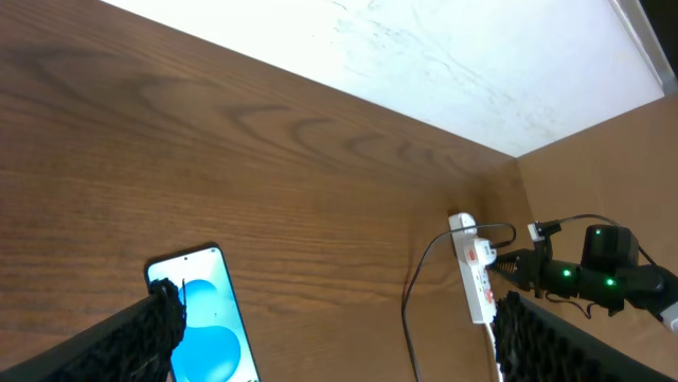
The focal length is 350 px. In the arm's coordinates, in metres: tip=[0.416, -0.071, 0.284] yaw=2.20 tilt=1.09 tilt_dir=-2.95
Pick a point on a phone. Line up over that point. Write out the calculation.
Phone: pixel (213, 357)
Going straight down, the gripper lands at: (126, 347)
Gap right in the image ≈ 0.074 m
Gap up in the image ≈ -0.005 m
Image right, in the arm's axes = (cos(yaw), sin(yaw)) = (cos(2.20), sin(2.20)) = (-0.589, 0.808)
Image up, in the arm's axes = (-sin(yaw), cos(yaw)) = (-0.808, -0.589)
Move = gap right * image right + gap up * image up = 0.074 * (-0.589, 0.808) + (-0.005) * (-0.808, -0.589) = (-0.040, 0.063) m
New position = tip + move = (0.416, -0.071) + (-0.040, 0.063) = (0.376, -0.008) m
Length of the move = sqrt((-0.040)^2 + 0.063^2) = 0.075 m
Lined up before the move (within 0.02 m)? 0.075 >= 0.02, so no
